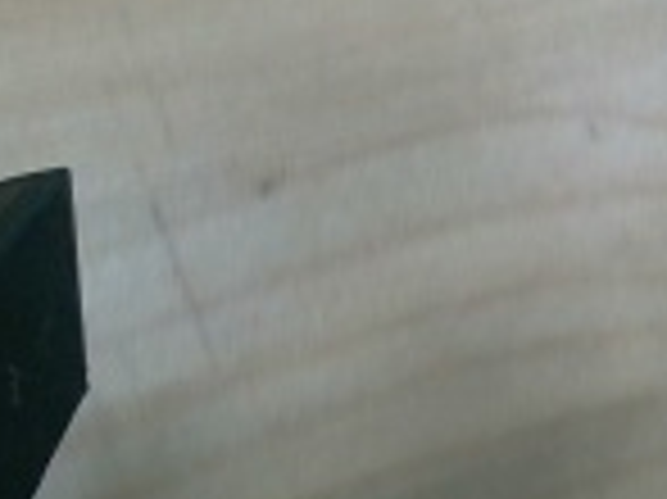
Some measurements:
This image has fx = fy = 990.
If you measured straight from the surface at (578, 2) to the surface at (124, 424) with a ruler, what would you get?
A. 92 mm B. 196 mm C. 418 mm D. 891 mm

A.

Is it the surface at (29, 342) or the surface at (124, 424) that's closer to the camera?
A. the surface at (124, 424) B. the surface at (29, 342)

B.

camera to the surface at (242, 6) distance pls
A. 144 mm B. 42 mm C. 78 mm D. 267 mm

A.

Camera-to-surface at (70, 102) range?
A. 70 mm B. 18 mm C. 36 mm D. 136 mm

D.

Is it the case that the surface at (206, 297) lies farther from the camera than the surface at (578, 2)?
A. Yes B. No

B.

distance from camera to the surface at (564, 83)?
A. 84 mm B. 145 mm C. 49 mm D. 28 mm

B.

